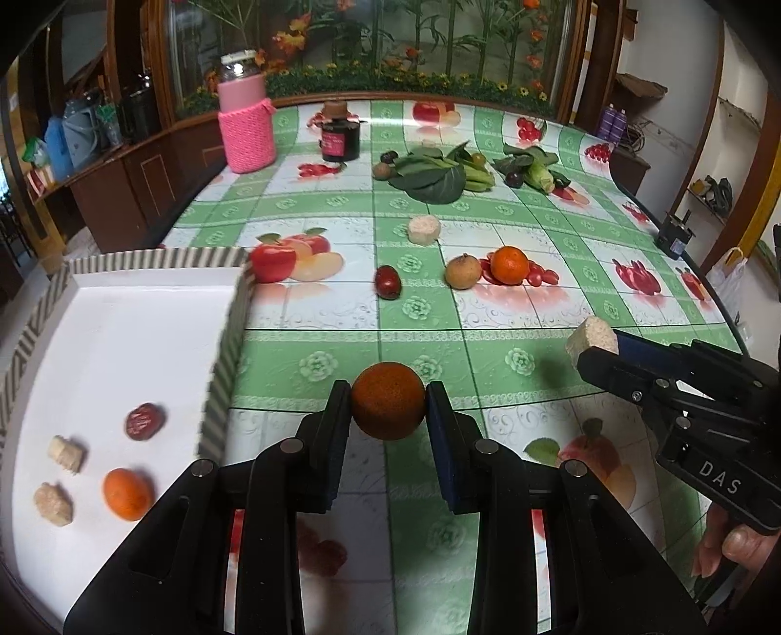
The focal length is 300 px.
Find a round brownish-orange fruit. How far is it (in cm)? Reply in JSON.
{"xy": [388, 408], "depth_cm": 10.6}
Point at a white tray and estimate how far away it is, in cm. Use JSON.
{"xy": [230, 332], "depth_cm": 16.5}
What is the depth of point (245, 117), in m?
0.305
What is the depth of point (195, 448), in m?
0.109
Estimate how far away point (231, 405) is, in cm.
16.2
